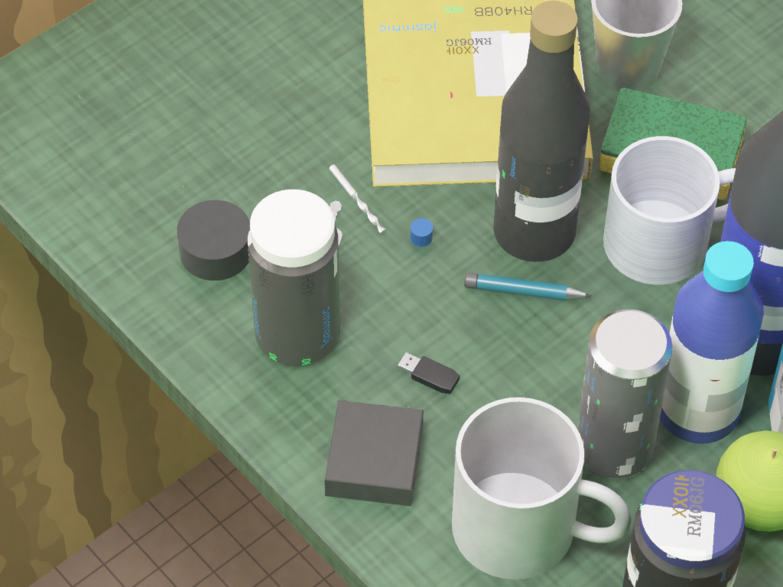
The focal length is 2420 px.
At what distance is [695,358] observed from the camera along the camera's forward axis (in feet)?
5.15

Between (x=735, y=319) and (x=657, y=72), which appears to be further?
(x=657, y=72)

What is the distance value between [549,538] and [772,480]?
150 mm

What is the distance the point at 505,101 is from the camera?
163.5 centimetres

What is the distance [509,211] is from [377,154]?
0.12 meters

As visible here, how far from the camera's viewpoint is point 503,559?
1570 millimetres

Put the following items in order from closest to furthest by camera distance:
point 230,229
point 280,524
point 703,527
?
point 703,527, point 230,229, point 280,524

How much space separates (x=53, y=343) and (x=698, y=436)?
2.737ft

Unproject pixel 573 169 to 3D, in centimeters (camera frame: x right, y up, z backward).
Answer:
(12.5, 8.5, -165.9)

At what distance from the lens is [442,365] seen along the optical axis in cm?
167.7

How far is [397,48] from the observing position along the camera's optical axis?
5.951 feet

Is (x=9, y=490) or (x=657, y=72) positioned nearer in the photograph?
(x=657, y=72)

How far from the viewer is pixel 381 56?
1.81 metres

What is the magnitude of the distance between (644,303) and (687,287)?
0.514 feet

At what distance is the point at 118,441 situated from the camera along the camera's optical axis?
2500 mm

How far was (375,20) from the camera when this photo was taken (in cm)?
183.0

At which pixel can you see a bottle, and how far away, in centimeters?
(713, 346), 155.2 centimeters

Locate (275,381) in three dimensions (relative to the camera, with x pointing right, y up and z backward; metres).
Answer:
(-0.080, -0.061, -1.678)
